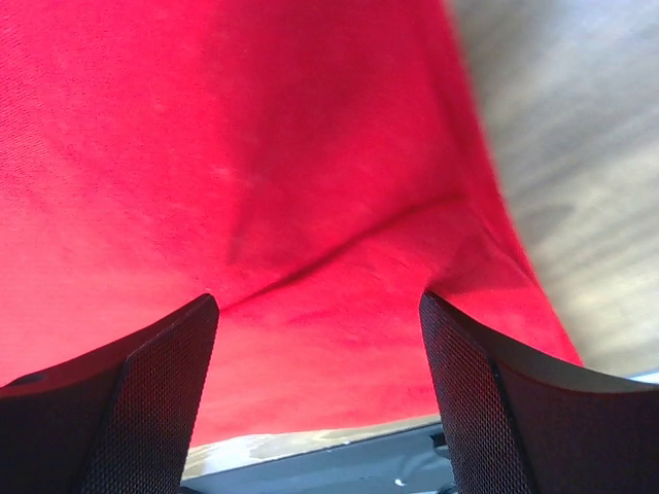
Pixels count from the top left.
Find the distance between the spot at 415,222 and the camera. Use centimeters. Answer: 12.4 cm.
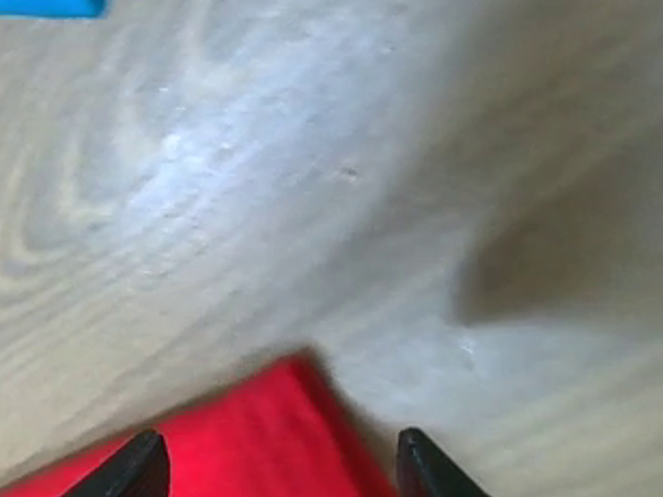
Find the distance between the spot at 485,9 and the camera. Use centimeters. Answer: 13.6 cm.
